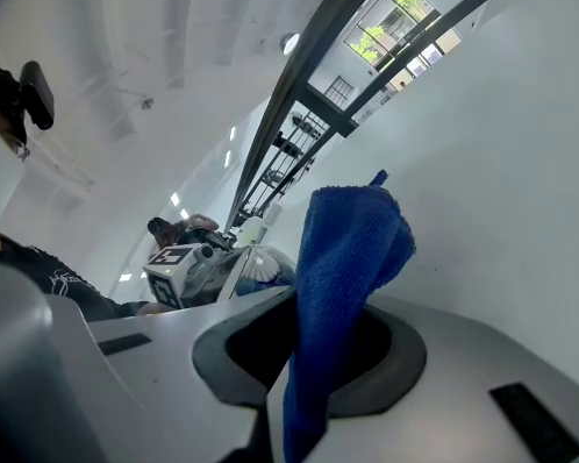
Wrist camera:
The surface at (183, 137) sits 11 ft from the camera.
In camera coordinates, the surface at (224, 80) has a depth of 11 ft.
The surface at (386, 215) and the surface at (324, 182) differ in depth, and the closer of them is the surface at (386, 215).
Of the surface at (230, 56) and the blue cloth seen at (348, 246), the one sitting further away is the surface at (230, 56).
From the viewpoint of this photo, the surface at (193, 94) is 10 ft away.
